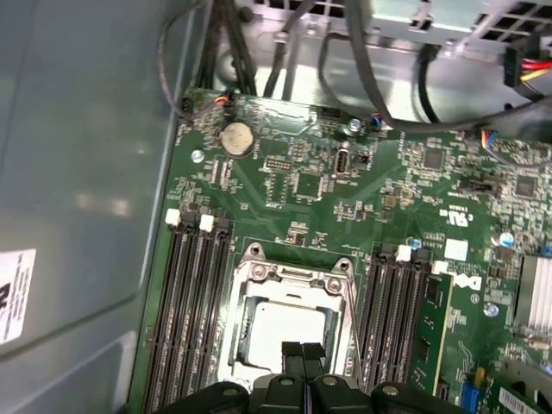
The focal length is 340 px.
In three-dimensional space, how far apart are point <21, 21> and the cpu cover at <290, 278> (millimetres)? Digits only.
166

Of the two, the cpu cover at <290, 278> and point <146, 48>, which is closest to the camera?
point <146, 48>

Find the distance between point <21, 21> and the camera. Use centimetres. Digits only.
9.4

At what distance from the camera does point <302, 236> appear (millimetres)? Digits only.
212

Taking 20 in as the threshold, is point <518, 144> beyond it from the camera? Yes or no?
no

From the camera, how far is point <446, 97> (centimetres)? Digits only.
22.6

